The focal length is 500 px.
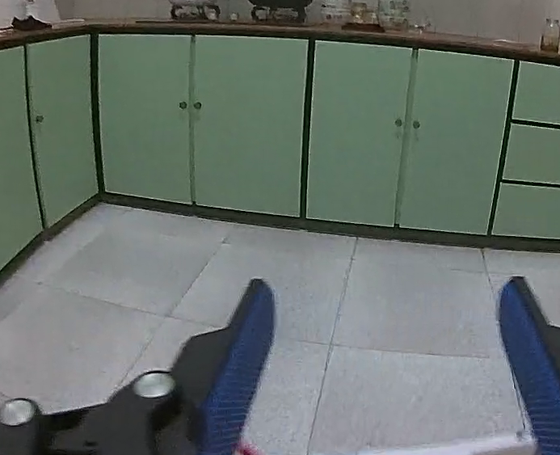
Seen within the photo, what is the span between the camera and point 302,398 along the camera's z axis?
1164 mm

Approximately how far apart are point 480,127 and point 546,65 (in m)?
0.332

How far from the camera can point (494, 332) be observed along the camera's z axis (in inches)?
53.43

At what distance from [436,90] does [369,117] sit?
0.259 m

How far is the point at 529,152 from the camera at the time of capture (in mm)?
1619

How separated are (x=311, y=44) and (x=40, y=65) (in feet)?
3.289

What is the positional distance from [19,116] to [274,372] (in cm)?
118.2

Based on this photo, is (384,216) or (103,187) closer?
(384,216)

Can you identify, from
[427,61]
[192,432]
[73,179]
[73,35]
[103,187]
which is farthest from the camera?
[103,187]

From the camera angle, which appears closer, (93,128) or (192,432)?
(192,432)

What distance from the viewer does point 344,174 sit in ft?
6.035

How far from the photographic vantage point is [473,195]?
5.733 ft

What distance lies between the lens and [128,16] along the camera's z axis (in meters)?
2.324

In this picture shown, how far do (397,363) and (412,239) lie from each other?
73.0cm

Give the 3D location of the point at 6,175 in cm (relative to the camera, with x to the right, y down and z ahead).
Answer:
(-94.2, -13.6, 149.5)

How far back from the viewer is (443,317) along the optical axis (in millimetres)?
1441

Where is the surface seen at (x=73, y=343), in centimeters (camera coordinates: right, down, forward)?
(-59.8, 33.9, 130.2)

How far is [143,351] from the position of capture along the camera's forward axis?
1.303 m

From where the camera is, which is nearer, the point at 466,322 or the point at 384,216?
the point at 466,322

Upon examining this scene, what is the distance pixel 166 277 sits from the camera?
1641 mm

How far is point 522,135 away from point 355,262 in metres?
0.760

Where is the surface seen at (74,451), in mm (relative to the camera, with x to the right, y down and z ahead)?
(-38, 40, 78)

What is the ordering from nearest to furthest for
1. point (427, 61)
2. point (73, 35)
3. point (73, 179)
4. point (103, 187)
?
point (427, 61) → point (73, 35) → point (73, 179) → point (103, 187)
